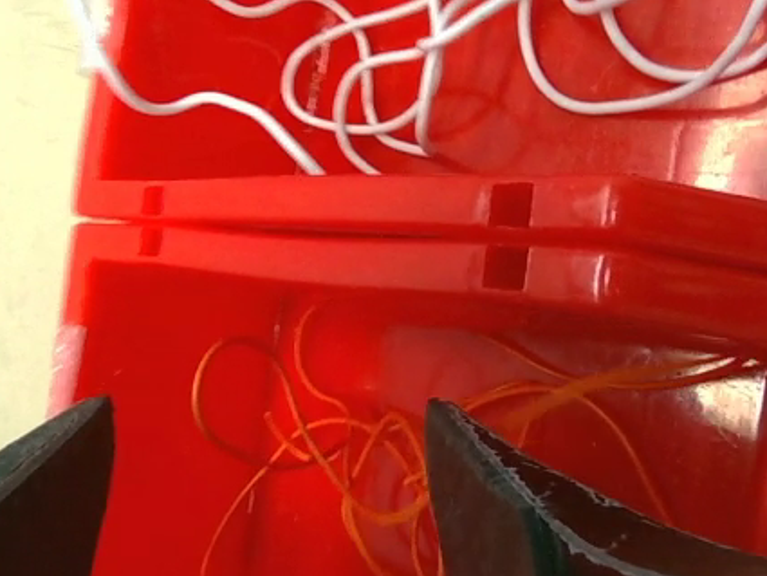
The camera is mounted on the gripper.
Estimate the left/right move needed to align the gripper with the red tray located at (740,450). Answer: 0.103 m right.
